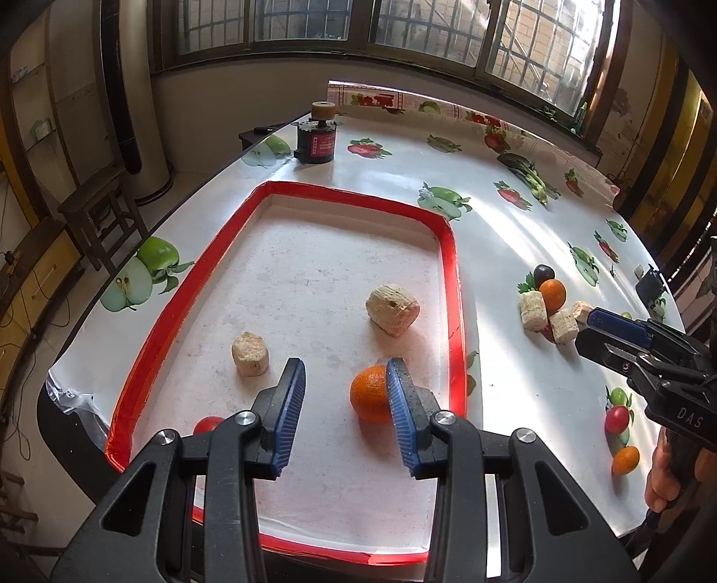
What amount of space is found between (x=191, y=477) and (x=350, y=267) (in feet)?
0.691

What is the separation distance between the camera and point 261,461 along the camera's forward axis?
6.4 centimetres

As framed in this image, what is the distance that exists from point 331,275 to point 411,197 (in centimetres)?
18.4

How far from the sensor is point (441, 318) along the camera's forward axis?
0.225 meters

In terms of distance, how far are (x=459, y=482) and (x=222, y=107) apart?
1.868m

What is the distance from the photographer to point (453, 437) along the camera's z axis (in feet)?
0.222

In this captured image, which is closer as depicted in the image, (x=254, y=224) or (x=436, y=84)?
(x=254, y=224)

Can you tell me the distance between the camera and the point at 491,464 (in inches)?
2.43

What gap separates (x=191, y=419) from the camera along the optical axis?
14.9 cm

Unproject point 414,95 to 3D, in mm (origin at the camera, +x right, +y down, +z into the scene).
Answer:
(149, -421, 461)

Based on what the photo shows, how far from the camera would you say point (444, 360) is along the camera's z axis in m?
0.201

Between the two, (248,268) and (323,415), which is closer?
(323,415)

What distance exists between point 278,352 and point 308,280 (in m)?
0.071

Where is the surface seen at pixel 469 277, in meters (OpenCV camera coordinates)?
(0.130, -0.017, 0.265)

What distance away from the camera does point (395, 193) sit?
34.6cm

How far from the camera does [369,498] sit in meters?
0.135

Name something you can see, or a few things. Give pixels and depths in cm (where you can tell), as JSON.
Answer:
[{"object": "cherry tomato", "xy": [616, 419]}, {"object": "red tomato", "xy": [207, 424], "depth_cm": 12.7}, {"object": "red-rimmed tray", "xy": [452, 287], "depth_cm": 22.1}]

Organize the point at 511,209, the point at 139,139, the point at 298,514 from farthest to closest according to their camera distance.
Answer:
the point at 139,139 > the point at 511,209 > the point at 298,514
